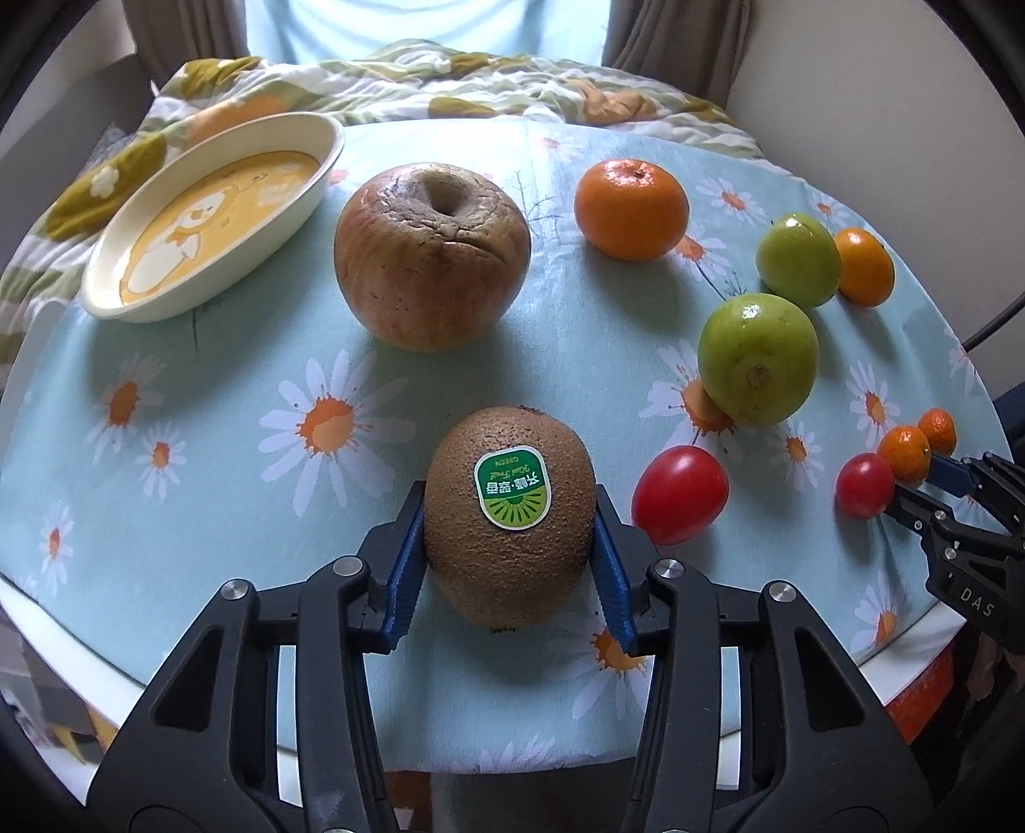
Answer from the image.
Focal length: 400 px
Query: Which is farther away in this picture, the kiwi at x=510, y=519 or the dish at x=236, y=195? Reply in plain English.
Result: Of the kiwi at x=510, y=519 and the dish at x=236, y=195, the more distant from the viewpoint is the dish.
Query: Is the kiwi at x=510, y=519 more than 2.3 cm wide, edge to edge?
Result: yes
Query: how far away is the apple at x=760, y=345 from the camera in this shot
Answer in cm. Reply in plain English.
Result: The z-distance from the camera to the apple at x=760, y=345 is 12 cm.
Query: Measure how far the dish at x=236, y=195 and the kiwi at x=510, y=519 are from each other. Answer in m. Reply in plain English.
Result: Straight-line distance, the dish at x=236, y=195 to the kiwi at x=510, y=519: 0.27 m.
